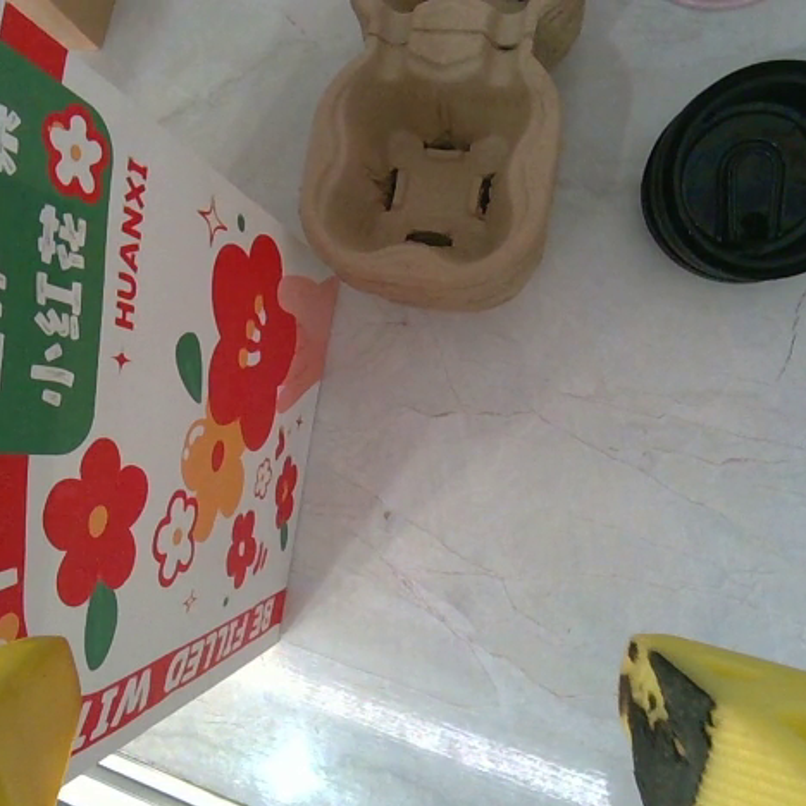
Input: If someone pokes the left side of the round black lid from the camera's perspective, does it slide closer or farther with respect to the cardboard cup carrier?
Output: Farther.
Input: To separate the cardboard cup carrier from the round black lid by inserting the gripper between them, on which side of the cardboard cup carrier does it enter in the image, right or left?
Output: Right.
